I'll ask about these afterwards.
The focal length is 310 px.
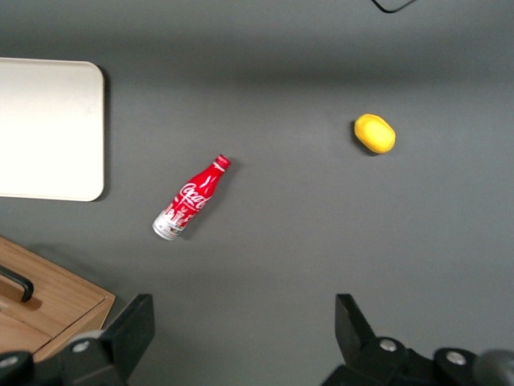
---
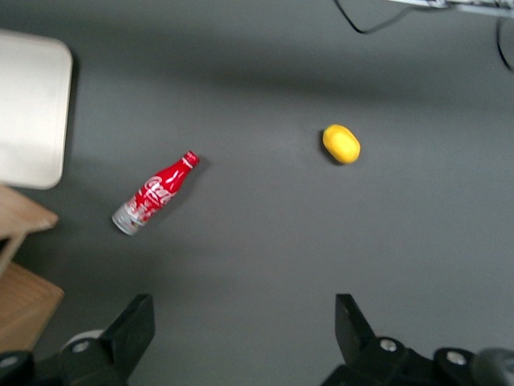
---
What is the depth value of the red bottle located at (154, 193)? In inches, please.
21.9 inches
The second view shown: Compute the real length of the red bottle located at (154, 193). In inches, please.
7.8 inches
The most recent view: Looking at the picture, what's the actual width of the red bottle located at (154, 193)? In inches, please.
2.1 inches
